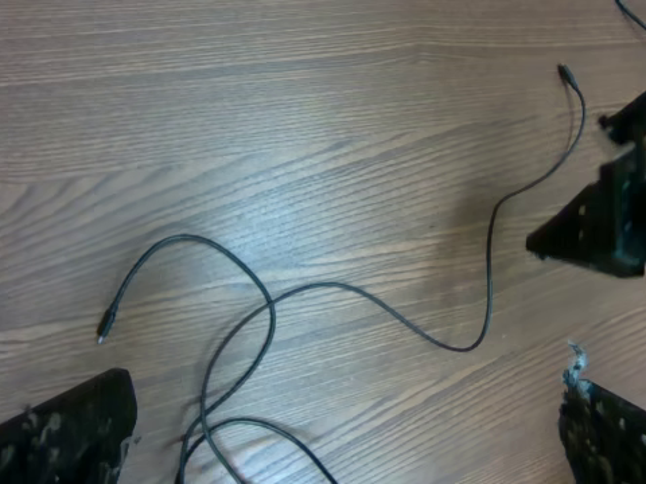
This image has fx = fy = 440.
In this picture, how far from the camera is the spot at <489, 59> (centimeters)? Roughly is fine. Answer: 53 cm or so.
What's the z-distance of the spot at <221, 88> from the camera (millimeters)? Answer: Its depth is about 452 mm.
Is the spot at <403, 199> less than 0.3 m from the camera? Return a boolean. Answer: False
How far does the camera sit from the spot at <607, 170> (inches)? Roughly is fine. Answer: Estimated at 12 in.
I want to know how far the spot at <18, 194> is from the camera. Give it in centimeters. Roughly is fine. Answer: The spot at <18, 194> sits about 40 cm away.
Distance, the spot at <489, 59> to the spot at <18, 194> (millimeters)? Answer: About 529 mm.
